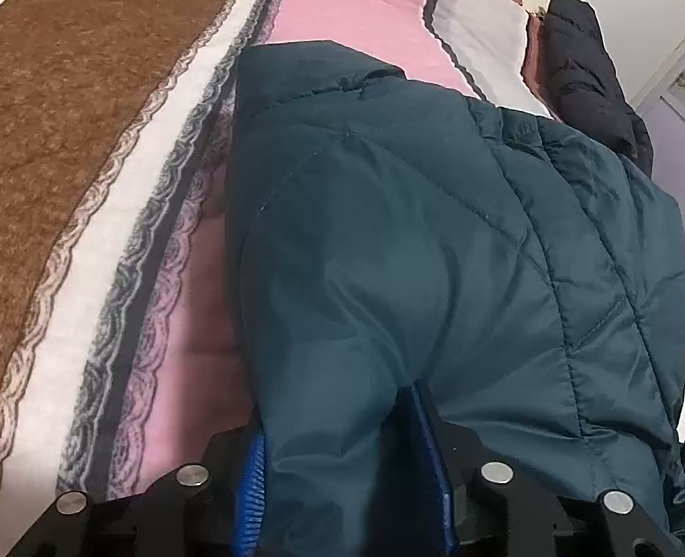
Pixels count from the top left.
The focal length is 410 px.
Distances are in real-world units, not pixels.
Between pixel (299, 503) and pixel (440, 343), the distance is 61 mm.
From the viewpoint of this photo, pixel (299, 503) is 97 mm away.
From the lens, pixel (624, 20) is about 1212 mm away.
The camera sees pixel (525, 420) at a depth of 110 mm.
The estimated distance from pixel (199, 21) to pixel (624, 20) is 1796 mm.
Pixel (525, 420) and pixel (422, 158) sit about 104 mm from each other.
